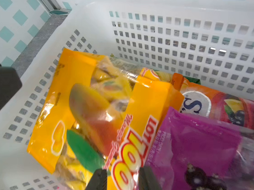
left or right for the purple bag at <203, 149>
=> Right
